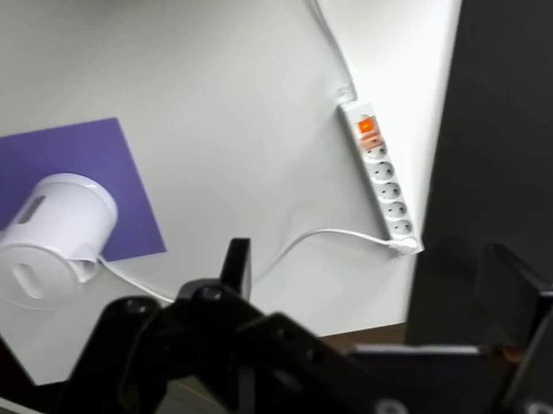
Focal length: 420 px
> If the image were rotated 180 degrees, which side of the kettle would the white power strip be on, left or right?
left
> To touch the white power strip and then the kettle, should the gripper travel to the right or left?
left
